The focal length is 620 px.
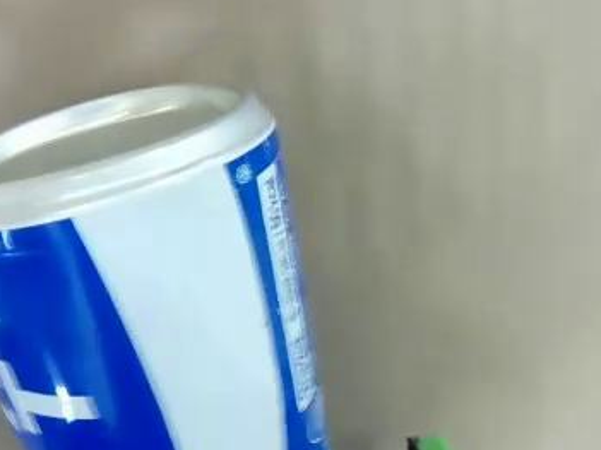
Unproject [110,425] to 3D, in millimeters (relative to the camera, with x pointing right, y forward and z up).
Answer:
(-26, 78, -27)

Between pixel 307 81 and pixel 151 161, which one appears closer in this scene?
pixel 151 161

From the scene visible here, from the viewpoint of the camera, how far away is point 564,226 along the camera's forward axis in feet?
0.446

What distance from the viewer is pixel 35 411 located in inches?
3.08

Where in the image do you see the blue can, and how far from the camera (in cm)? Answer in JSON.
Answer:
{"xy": [149, 375], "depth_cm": 7.7}

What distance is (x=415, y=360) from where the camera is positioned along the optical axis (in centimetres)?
13.6

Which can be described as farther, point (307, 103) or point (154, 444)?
point (307, 103)

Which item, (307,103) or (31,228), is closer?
(31,228)

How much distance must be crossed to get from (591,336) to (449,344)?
0.049 metres

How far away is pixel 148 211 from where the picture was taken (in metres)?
0.072

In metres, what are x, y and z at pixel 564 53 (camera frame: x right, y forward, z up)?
(0.055, 0.118, 0.036)

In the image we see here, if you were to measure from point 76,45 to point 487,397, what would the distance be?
0.124 m

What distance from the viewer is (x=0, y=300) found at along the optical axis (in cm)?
7.1

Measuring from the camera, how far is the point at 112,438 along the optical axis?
0.079 metres

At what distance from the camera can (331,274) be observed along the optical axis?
0.119 meters

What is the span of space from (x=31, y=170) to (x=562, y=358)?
13.7 centimetres

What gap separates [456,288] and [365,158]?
0.127ft

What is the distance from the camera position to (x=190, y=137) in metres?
0.075
